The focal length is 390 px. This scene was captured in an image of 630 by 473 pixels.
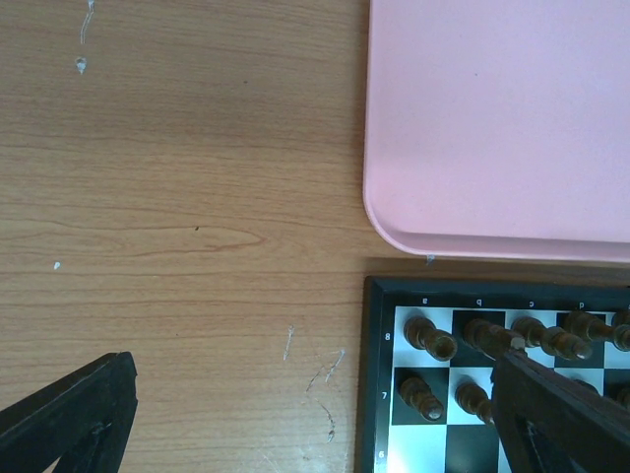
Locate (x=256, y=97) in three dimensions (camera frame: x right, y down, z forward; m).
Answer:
(-0.030, -0.079, 0.213)

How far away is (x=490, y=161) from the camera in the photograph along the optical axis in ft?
0.749

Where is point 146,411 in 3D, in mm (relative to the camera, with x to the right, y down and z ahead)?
(-89, 93, 205)

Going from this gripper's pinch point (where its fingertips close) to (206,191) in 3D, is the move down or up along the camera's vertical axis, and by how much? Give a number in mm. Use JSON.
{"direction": "up", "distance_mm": 60}

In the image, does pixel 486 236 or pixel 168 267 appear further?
pixel 486 236

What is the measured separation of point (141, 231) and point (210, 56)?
0.336 ft

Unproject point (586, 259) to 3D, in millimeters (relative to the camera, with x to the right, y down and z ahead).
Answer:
(162, 12, 224)

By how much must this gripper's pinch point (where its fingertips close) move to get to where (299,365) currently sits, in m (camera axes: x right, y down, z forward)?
(-0.007, 0.036, 0.120)

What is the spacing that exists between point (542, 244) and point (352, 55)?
15.8 cm

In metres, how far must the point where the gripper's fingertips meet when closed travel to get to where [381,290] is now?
0.116

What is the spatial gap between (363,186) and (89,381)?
162 mm

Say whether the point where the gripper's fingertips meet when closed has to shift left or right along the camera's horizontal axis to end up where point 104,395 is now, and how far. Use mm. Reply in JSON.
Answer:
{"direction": "left", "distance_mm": 45}

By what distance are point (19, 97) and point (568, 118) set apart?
31.2cm

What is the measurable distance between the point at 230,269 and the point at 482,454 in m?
0.173

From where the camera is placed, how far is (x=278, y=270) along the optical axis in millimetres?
214

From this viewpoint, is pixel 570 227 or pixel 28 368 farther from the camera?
pixel 570 227

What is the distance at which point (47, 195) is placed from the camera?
19.9cm

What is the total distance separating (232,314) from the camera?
8.30 inches

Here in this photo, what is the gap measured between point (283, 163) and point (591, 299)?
19.3cm

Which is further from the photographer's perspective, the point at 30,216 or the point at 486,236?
the point at 486,236

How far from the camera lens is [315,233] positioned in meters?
0.217

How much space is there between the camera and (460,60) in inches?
8.90

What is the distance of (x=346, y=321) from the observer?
219mm

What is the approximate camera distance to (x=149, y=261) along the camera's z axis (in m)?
0.206

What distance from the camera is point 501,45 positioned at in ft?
0.752
